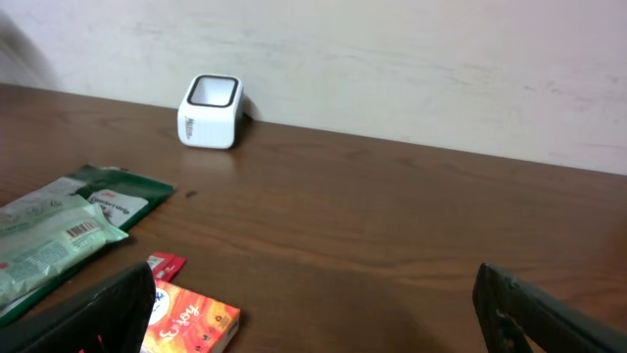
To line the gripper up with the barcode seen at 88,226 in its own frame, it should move 0.21 m to the left and 0.09 m down.
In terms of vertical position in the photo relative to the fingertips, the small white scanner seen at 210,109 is further up.
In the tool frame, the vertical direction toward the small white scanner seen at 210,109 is down.
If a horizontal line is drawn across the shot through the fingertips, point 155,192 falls above it.
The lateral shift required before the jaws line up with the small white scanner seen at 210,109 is 0.16 m to the left.
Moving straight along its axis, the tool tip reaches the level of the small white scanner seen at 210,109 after 0.41 m.
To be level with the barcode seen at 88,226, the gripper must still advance 0.17 m.
